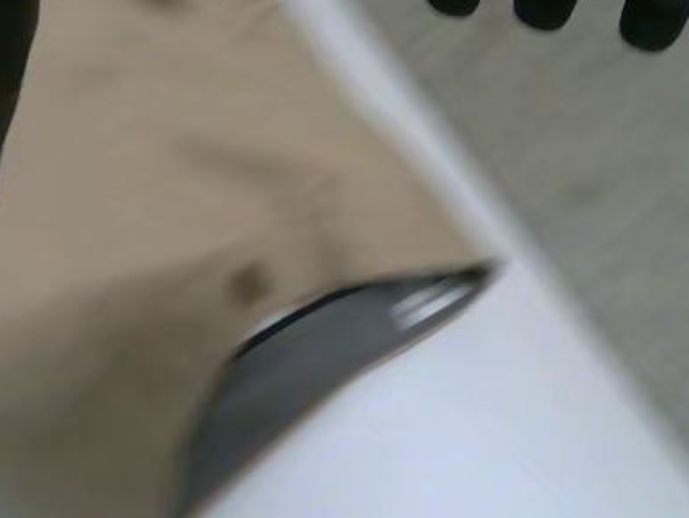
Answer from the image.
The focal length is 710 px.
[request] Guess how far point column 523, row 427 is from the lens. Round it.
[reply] 18 inches.
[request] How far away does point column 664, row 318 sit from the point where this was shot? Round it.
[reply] 24 inches.
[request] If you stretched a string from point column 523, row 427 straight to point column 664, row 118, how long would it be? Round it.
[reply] 12 inches.
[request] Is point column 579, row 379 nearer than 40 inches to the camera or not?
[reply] Yep.
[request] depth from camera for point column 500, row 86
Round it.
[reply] 26 inches.
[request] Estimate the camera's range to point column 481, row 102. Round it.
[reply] 27 inches.
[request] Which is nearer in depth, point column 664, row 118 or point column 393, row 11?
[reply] Point column 664, row 118.
